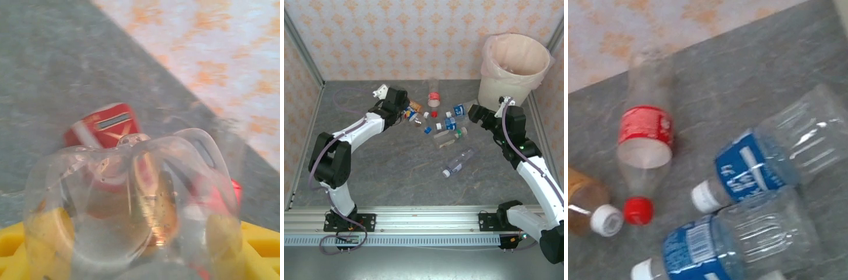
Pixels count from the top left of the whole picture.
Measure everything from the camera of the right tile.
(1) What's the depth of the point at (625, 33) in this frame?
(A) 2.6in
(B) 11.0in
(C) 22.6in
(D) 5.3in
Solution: (C) 22.6in
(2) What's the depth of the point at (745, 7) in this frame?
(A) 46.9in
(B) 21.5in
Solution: (B) 21.5in
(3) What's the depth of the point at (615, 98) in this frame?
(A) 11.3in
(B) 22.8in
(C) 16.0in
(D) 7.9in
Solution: (B) 22.8in
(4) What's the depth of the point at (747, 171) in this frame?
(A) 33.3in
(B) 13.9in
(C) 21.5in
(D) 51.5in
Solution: (B) 13.9in
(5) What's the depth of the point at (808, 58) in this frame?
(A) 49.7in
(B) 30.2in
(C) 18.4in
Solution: (C) 18.4in
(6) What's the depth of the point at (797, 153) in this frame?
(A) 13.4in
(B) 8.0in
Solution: (A) 13.4in
